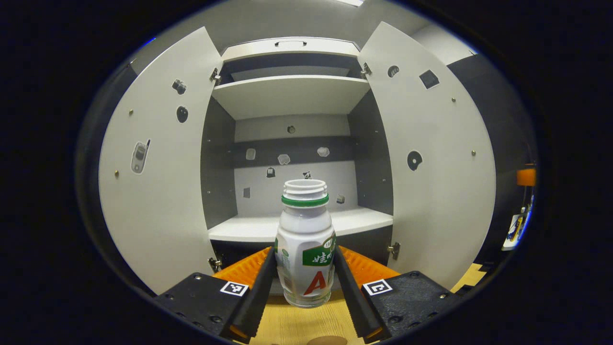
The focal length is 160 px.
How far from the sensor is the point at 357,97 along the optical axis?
0.456m

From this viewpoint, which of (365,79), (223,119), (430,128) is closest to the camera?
(430,128)

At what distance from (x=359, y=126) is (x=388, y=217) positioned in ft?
1.215

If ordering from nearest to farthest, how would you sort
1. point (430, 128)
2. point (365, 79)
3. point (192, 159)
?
point (430, 128), point (192, 159), point (365, 79)

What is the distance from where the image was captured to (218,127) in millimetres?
418

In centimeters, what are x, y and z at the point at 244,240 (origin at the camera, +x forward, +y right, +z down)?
(29.1, -13.5, 16.8)

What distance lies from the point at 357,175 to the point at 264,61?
0.615 m

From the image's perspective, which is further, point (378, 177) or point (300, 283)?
point (378, 177)

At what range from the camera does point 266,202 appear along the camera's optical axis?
577 millimetres

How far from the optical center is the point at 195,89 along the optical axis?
0.769ft

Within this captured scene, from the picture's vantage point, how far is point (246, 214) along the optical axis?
1.832 ft

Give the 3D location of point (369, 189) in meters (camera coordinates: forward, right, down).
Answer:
(0.491, 0.220, 0.060)

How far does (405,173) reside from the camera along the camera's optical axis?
0.938 ft

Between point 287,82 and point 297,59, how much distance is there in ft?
0.530

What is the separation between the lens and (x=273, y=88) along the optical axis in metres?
0.394

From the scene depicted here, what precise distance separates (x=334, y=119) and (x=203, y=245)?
688mm

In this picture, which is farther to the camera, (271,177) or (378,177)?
(271,177)

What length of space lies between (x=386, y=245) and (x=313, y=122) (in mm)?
580

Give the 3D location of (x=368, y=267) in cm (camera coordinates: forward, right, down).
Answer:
(8.6, 4.6, 7.8)

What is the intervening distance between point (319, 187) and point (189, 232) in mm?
290

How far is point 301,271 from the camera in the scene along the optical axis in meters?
0.100

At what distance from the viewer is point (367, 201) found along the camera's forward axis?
0.516 metres
